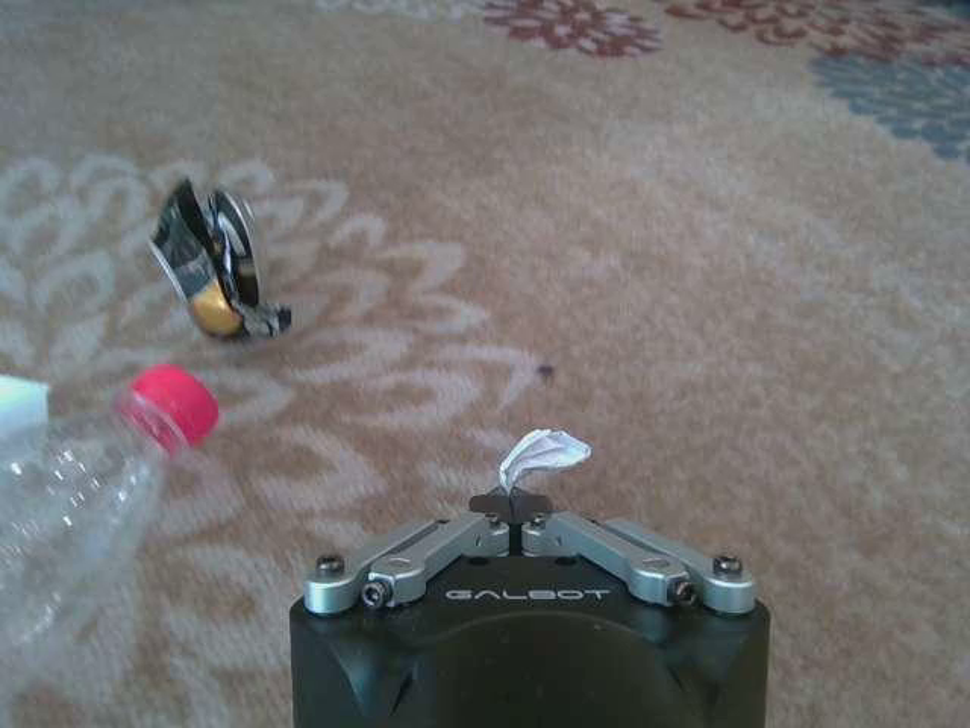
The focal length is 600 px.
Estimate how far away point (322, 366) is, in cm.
27.8
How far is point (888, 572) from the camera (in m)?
0.233
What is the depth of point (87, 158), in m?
0.381
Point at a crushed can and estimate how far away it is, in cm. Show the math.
Pixel: (219, 270)
Opposite edges: (181, 180), (243, 337)
Span in pixels = √((243 − 181)² + (337 − 180)²) = 169 px
Real span ≈ 7.5 cm
Depth = focal length × real span ÷ span in pixels = 600 × 7.5 ÷ 169 = 26.6 cm
